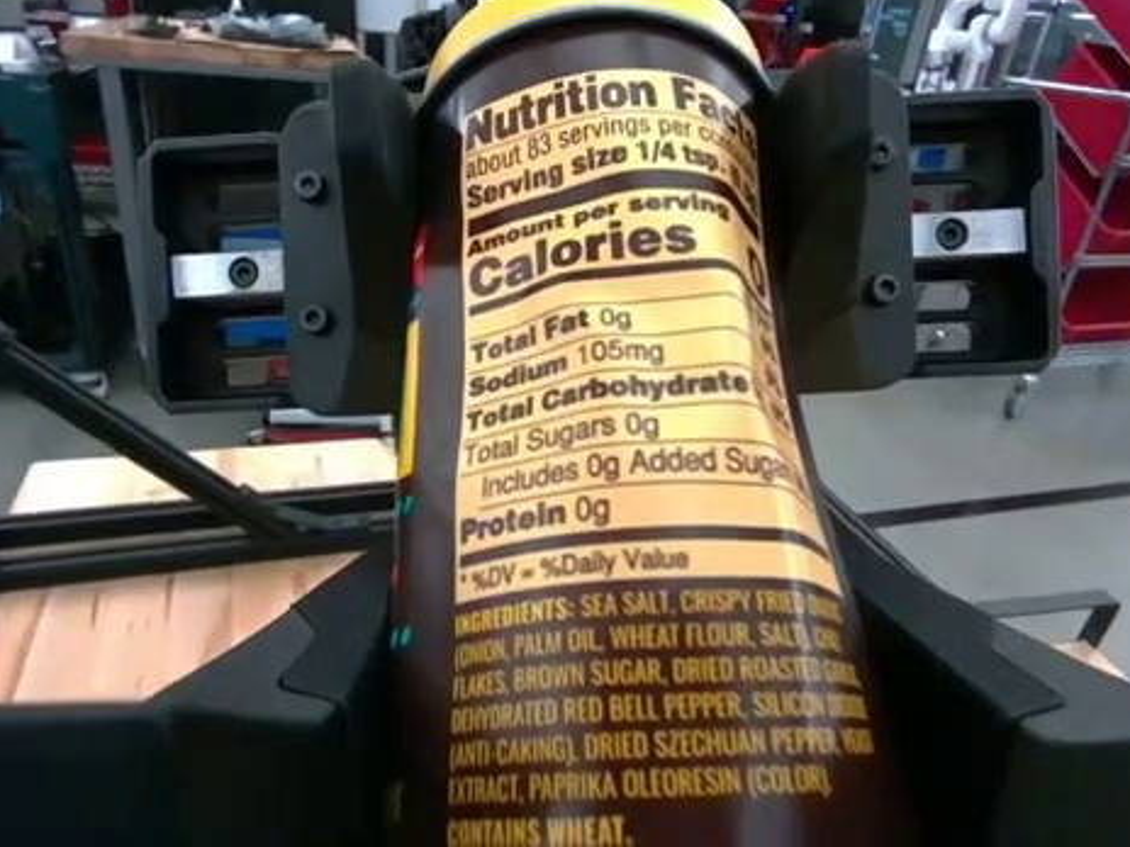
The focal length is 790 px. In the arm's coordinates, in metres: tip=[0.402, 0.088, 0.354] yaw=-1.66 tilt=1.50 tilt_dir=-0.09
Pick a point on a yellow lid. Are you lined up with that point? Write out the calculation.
Yellow lid: at (498, 15)
Going straight down, the gripper lands at: (622, 545)
Gap right in the picture ~ -0.019 m
Gap up in the picture ~ 0.017 m
Picture right, in the arm's axes = (cos(yaw), sin(yaw)) = (cos(-1.66), sin(-1.66)) = (-0.089, -0.996)
Picture up, in the arm's axes = (-sin(yaw), cos(yaw)) = (0.996, -0.089)
Move = gap right * picture right + gap up * picture up = -0.019 * (-0.089, -0.996) + 0.017 * (0.996, -0.089) = (0.019, 0.017) m
Target = tip + move = (0.402, 0.088) + (0.019, 0.017) = (0.421, 0.105) m
Distance to move = sqrt(0.019**2 + 0.017**2) = 0.025 m
Lined up (within 0.02 m)? 0.025 >= 0.02, so no
